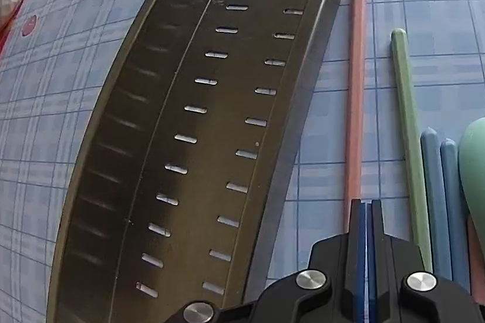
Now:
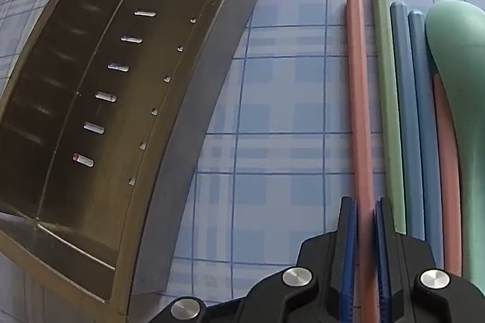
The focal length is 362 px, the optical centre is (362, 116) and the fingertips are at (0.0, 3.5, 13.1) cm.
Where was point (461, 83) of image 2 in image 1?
out of view
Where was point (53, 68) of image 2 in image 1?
[103, 191]
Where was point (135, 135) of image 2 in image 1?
[196, 275]
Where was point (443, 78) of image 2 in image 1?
[476, 229]
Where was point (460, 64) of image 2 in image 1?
out of view
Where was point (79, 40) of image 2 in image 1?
[123, 162]
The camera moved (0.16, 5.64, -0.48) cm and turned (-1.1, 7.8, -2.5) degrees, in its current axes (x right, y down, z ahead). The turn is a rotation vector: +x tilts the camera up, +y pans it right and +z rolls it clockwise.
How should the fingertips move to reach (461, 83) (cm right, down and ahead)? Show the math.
In image 1: out of view, so can't triangulate
Estimated depth ≈ 13.8 cm
Right of the camera = (x - centre x) * depth / focal length = (461 - 362) * 13.8 / 362 = 3.8 cm
Down from the camera = (y - centre y) * depth / focal length = (83 - 116) * 13.8 / 362 = -1.3 cm
From the fingertips = (right, down, depth) - fingertips = (3.8, -1.3, 13.8) - (0.0, 3.5, 13.1) = (3.8, -4.8, 0.7) cm
Between the fingers? no
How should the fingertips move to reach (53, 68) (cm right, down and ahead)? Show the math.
In image 1: (103, 191)
Lens distortion: too large to triangulate
Estimated depth ≈ 11.9 cm
Right of the camera ≈ -14.2 cm
Down from the camera ≈ -2.2 cm
From the fingertips = (right, down, depth) - fingertips = (-14.2, -2.2, 11.9) - (0.0, 3.5, 13.1) = (-14.2, -5.7, -1.2) cm
Between the fingers? no
